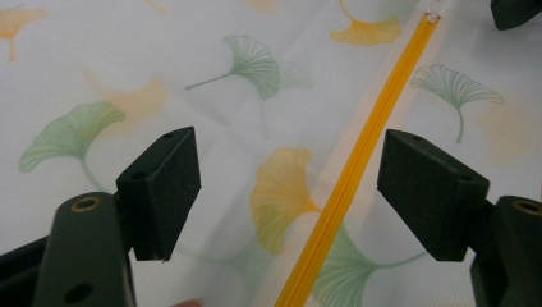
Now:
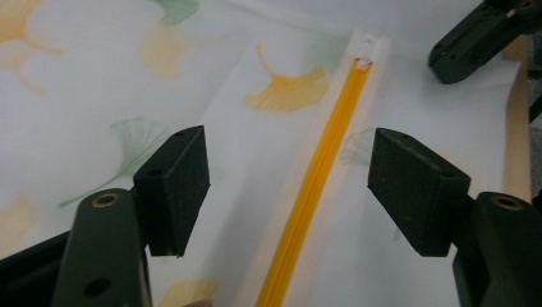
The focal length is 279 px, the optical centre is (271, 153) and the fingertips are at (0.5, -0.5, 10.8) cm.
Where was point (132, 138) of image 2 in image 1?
[240, 49]
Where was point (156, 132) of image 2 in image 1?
[259, 48]
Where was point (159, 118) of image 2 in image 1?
[260, 39]
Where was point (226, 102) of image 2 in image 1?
[314, 35]
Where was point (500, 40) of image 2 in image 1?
out of view
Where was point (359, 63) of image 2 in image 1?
[429, 16]
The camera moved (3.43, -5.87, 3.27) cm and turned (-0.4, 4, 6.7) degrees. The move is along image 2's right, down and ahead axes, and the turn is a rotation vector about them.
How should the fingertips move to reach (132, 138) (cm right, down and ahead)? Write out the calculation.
In image 1: (240, 49)
Lens distortion: small
Without the rotation = (240, 49) rotated by (0.4, -4, -6.7) degrees = (208, 51)
Disparity in y = 51 − 138 = -87 px
Pixels from centre = 51 − 153 = -102 px
Depth = (focal length × move down − pixels from centre × move ahead) / disparity = (279 × (-5.87) − (-102) × 3.27) / (-87) = (-1637.73 − (-333.54)) / (-87) = -1304.19 / (-87) = 15.0 cm
Right of the camera = (x − centre x) × depth / focal length = (132 − 271) × 15.0 / 279 = -7.5 cm
Down from the camera = (y − centre y) × depth / focal length = (138 − 153) × 15.0 / 279 = -0.8 cm
Offset = (right, down, depth) − fingertips = (-7.5, -0.8, 15.0) − (0.5, -0.5, 10.8) = (-8.0, -0.3, 4.2) cm
Between the fingers? no
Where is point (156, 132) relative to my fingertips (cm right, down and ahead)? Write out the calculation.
In image 1: (259, 48)
Lens distortion: small
Without the rotation = (259, 48) rotated by (0.4, -4, -6.7) degrees = (227, 48)
Disparity in y = 48 − 132 = -84 px
Pixels from centre = 48 − 153 = -105 px
Depth = (focal length × move down − pixels from centre × move ahead) / disparity = (279 × (-5.87) − (-105) × 3.27) / (-84) = (-1637.73 − (-343.35)) / (-84) = -1294.38 / (-84) = 15.4 cm
Right of the camera = (x − centre x) × depth / focal length = (156 − 271) × 15.4 / 279 = -6.3 cm
Down from the camera = (y − centre y) × depth / focal length = (132 − 153) × 15.4 / 279 = -1.2 cm
Offset = (right, down, depth) − fingertips = (-6.3, -1.2, 15.4) − (0.5, -0.5, 10.8) = (-6.8, -0.7, 4.6) cm
Between the fingers? no
